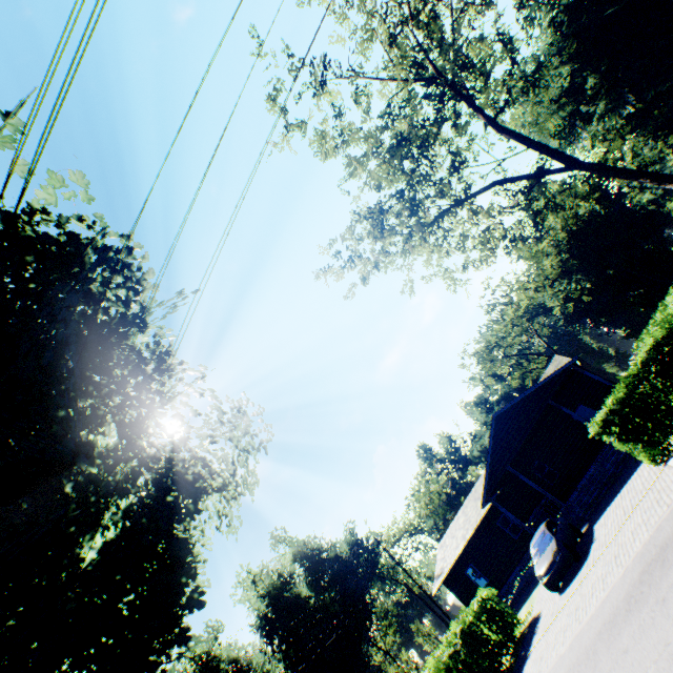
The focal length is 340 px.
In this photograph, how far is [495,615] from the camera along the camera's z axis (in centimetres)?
1631

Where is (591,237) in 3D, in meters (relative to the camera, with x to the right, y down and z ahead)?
(33.08, -12.89, 43.66)

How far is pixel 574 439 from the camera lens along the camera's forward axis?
937 inches

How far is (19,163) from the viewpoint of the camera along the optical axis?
8.69 metres

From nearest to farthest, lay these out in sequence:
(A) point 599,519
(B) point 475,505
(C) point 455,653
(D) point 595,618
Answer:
(D) point 595,618 → (C) point 455,653 → (A) point 599,519 → (B) point 475,505

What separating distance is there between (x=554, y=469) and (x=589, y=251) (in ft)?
115

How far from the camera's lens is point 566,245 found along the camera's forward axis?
46.3 m

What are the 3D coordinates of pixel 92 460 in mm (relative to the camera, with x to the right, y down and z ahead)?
(-7612, 3847, 10477)

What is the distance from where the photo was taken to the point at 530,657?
39.9ft

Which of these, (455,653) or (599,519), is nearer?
(455,653)

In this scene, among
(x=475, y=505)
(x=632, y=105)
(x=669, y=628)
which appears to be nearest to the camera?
(x=669, y=628)

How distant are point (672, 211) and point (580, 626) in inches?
4251

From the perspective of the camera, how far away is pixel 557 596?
46.2 ft

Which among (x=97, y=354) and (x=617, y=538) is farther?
(x=617, y=538)

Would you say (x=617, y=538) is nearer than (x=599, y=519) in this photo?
Yes

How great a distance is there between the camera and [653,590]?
6906 mm

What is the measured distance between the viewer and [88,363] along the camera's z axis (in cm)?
927

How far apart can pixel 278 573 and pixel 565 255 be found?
73488 millimetres

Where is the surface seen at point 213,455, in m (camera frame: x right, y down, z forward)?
(-4.02, 3.92, 11.05)

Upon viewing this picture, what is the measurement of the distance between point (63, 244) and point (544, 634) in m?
20.7

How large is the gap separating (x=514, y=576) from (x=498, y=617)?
1105 centimetres

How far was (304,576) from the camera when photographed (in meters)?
68.1

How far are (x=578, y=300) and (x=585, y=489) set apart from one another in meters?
40.6
